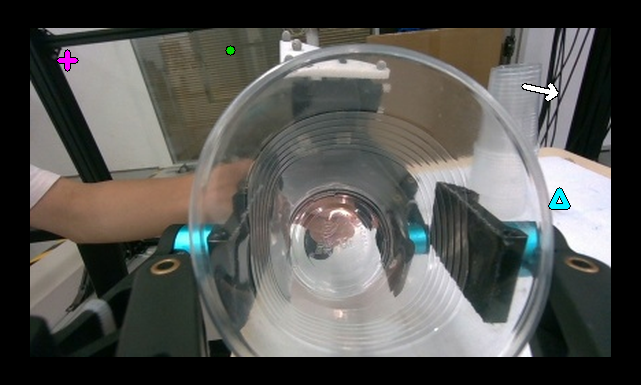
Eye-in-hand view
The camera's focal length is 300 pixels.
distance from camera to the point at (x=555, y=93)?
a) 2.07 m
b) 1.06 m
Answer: b) 1.06 m
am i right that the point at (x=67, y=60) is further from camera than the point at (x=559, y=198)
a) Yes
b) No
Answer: a) Yes
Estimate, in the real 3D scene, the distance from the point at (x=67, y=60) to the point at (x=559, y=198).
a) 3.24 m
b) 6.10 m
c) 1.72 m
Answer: a) 3.24 m
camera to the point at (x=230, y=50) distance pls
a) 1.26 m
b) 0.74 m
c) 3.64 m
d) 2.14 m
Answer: d) 2.14 m
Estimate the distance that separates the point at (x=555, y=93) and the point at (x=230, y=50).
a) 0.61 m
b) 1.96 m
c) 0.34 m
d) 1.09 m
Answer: b) 1.96 m
